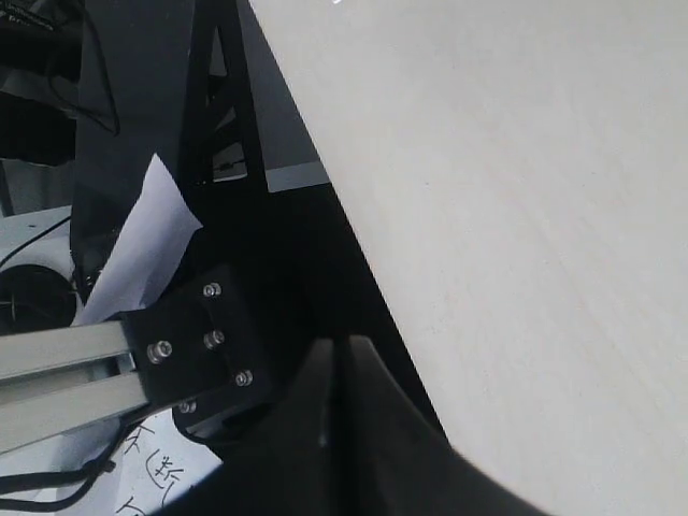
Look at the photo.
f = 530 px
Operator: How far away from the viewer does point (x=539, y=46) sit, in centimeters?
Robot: It's roughly 27.2 centimeters from the lens.
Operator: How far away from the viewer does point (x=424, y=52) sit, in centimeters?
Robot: It's roughly 29.7 centimeters from the lens.
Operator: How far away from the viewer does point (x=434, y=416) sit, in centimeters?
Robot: It's roughly 28.5 centimeters from the lens.
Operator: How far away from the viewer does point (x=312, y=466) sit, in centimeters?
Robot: It's roughly 6.9 centimeters from the lens.
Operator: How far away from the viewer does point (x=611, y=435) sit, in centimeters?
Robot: It's roughly 24.3 centimeters from the lens.
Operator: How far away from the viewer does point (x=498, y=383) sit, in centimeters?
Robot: It's roughly 26.5 centimeters from the lens.
